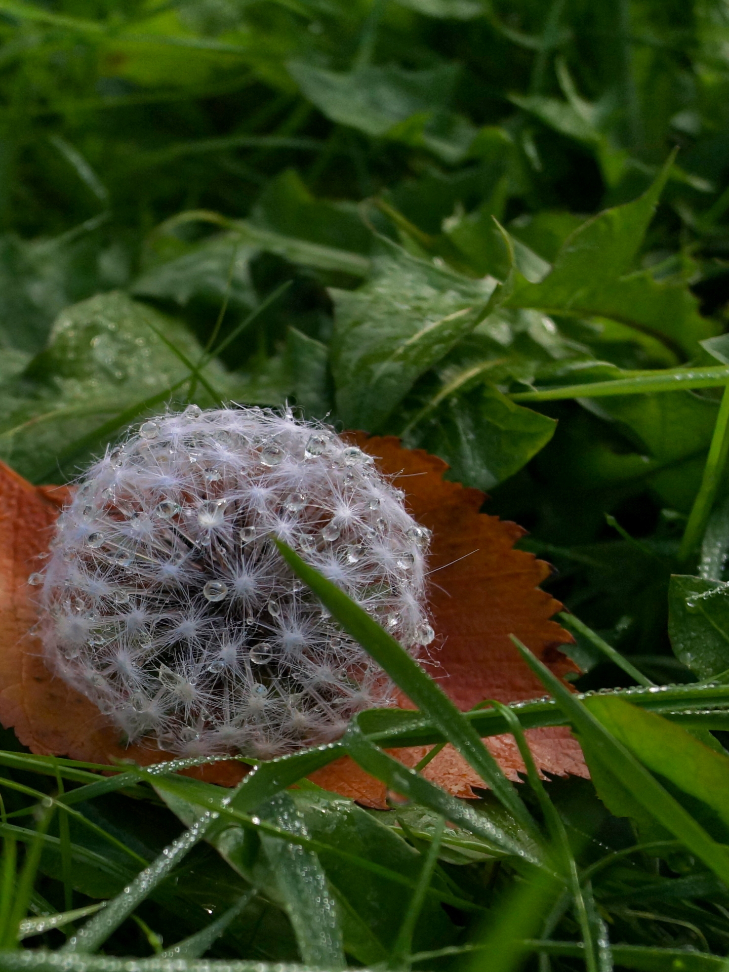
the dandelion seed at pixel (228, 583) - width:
4.2 centimetres
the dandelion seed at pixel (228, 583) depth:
13.8 centimetres
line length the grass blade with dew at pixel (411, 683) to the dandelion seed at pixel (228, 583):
2.5 centimetres
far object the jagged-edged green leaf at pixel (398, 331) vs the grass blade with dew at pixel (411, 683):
the jagged-edged green leaf
